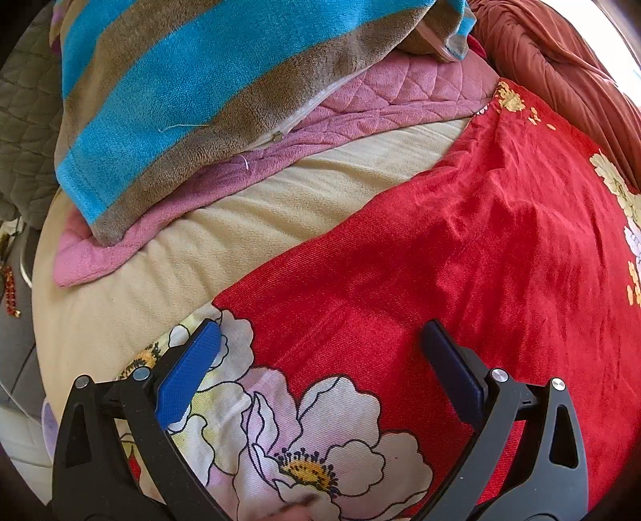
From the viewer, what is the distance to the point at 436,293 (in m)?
0.102

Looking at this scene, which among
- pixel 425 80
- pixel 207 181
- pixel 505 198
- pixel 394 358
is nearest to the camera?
pixel 394 358

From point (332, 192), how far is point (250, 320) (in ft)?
0.296

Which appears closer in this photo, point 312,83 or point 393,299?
point 393,299

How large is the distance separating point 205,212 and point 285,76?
0.093 meters

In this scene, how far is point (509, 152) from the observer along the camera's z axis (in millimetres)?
160

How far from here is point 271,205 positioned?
0.135 meters

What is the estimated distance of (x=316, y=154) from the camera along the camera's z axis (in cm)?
17.9

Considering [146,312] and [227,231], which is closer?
[146,312]

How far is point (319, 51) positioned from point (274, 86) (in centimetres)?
3.5

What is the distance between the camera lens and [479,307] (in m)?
0.098

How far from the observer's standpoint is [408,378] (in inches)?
3.35

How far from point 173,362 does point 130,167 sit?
114 mm

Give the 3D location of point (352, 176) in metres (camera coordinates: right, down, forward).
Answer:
(0.022, -0.053, 0.159)

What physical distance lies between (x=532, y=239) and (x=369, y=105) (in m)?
0.187

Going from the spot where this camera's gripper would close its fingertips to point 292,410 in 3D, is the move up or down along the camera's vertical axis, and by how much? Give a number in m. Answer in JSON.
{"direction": "down", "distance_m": 0.025}

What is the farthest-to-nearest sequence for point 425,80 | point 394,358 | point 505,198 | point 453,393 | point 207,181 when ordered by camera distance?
point 425,80, point 207,181, point 505,198, point 394,358, point 453,393

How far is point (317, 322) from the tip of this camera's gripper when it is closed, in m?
0.032

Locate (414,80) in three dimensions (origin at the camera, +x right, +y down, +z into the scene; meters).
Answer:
(0.107, -0.198, 0.212)

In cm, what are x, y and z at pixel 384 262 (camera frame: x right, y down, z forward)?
(2.8, 0.3, 10.4)

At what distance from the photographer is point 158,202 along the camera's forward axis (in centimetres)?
13.5

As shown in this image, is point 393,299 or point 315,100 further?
point 315,100

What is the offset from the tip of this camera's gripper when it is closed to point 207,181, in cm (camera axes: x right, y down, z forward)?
(-7.3, -8.3, 1.3)

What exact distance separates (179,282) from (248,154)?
0.331 ft

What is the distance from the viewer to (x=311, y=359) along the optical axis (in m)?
0.093

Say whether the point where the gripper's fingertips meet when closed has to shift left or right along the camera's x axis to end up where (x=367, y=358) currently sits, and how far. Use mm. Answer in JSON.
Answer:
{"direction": "right", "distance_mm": 19}

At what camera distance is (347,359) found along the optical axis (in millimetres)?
92
